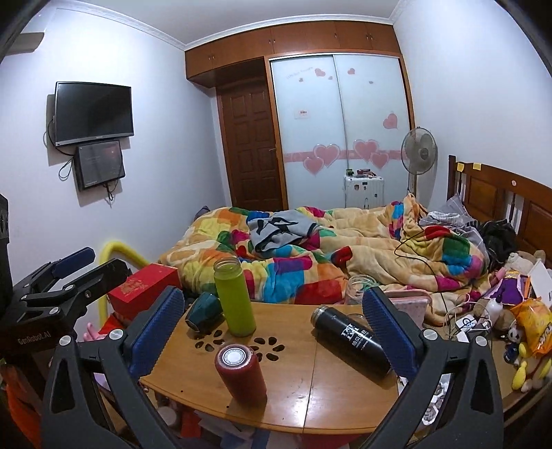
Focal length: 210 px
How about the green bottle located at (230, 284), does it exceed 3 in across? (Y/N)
N.

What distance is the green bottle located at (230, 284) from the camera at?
Depth: 39.1 cm.

